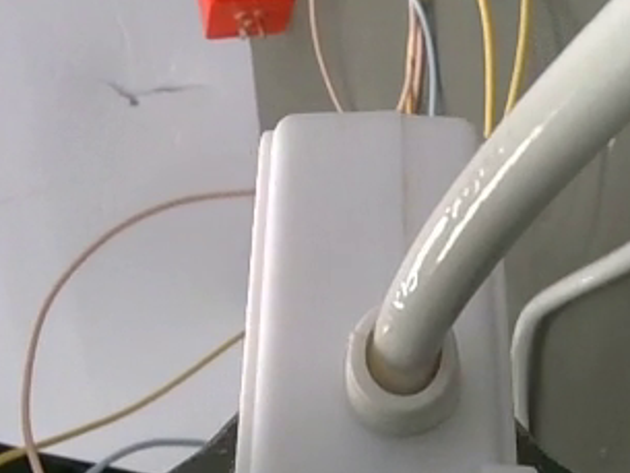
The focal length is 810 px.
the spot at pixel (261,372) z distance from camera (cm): 8.9
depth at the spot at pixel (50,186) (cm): 85.3
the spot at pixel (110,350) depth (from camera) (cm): 92.6
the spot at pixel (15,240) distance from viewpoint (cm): 86.2
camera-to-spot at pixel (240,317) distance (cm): 95.0
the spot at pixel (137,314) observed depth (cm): 91.9
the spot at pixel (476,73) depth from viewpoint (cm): 31.7
